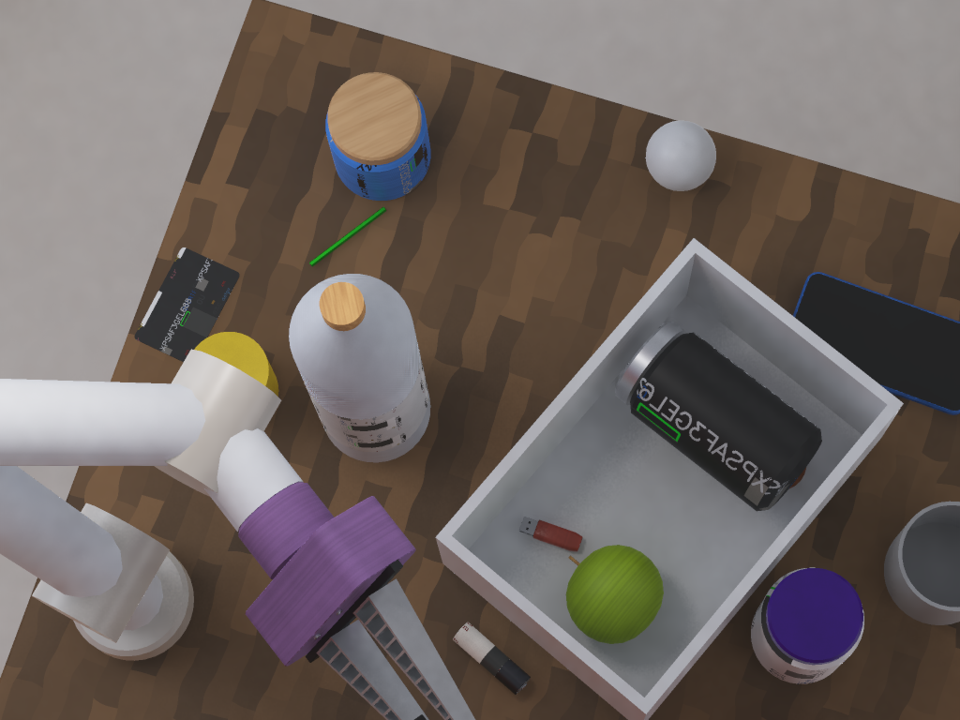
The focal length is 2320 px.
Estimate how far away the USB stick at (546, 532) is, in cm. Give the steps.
True span ≈ 4.8 cm
Edges: (521, 523), (579, 544)
Span in pixels = √((579 - 521)² + (544 - 523)²) = 62 px
Distance from the camera = focal length × true span / span in pixels = 2320 × 4.8 / 62 = 179.6 cm
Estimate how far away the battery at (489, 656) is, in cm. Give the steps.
True span ≈ 6.6 cm
Edges: (460, 630), (524, 687)
Span in pixels = √((524 - 460)² + (687 - 630)²) = 86 px
Distance from the camera = focal length × true span / span in pixels = 2320 × 6.6 / 86 = 178.0 cm
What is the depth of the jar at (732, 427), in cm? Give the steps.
True span ≈ 15.1 cm
Edges: (636, 353), (797, 477)
Span in pixels = √((797 - 636)² + (477 - 353)²) = 203 px
Distance from the camera = focal length × true span / span in pixels = 2320 × 15.1 / 203 = 172.6 cm
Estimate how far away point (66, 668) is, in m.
1.808
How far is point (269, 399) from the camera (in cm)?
153.5
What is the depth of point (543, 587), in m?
1.809
